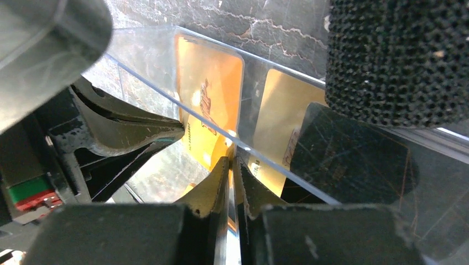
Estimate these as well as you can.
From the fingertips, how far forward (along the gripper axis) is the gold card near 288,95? Approximately 8 millimetres
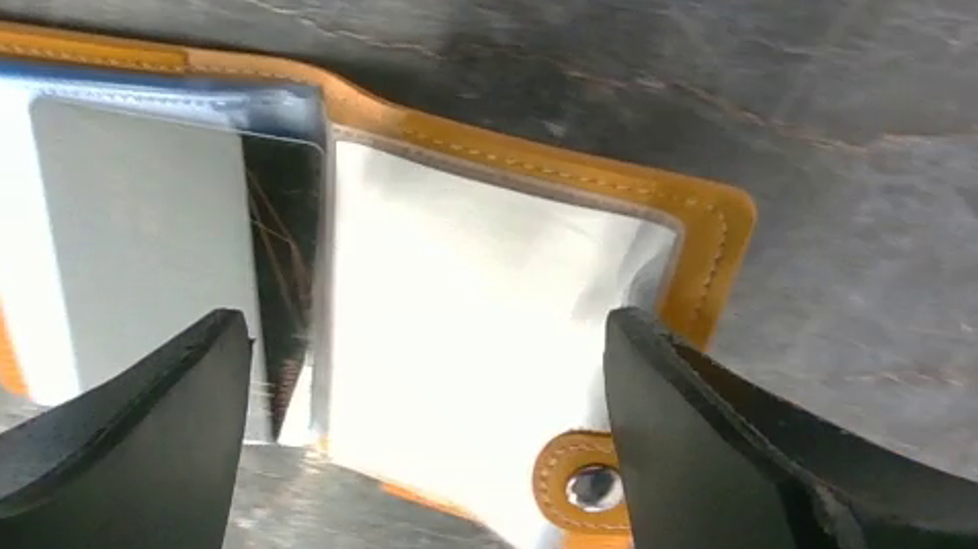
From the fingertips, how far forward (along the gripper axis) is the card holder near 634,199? Approximately 15 millimetres
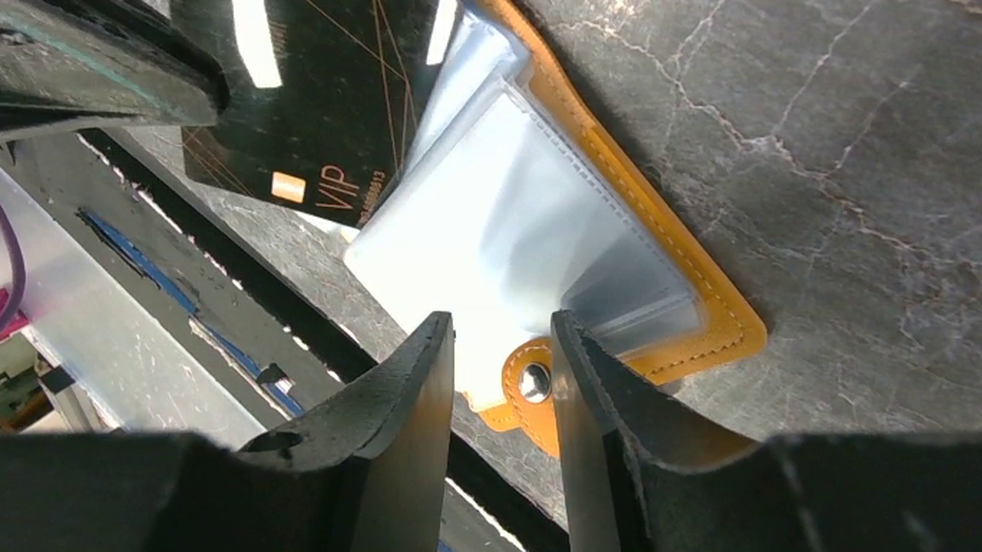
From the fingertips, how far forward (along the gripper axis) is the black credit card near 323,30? Approximately 35 millimetres
